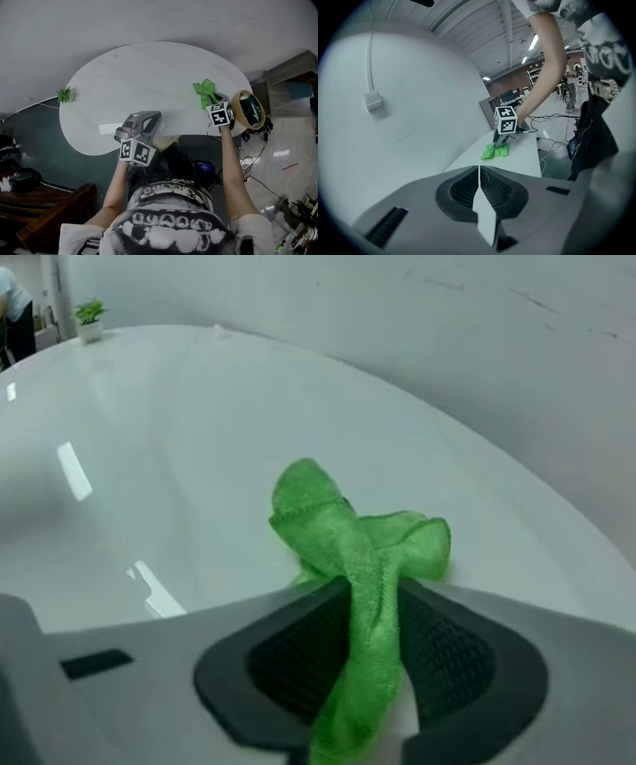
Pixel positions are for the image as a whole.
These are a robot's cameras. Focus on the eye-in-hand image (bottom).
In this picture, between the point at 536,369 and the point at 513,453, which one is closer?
the point at 536,369

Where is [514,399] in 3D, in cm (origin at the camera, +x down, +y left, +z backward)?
(-14.5, -27.0, -26.2)

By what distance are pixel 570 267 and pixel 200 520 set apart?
0.463 metres

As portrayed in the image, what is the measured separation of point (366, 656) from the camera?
0.115 metres

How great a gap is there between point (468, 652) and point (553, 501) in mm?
260

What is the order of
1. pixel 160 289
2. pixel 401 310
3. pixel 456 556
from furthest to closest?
pixel 160 289
pixel 401 310
pixel 456 556

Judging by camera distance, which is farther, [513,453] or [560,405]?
[513,453]

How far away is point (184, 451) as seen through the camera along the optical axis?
0.231 meters

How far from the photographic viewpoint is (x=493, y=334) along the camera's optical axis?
227 mm

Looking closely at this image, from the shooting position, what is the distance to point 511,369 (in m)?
0.242

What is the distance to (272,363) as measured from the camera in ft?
1.225

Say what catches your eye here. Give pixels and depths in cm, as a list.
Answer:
- cloth (354, 586): 11.5 cm

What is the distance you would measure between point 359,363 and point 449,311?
0.565 feet

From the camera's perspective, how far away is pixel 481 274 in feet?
0.611

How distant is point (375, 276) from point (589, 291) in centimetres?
29.8

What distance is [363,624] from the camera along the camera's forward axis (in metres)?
0.114

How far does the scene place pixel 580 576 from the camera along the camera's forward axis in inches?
6.09

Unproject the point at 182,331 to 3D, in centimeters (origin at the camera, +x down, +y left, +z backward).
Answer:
(-38.6, 33.4, -48.1)
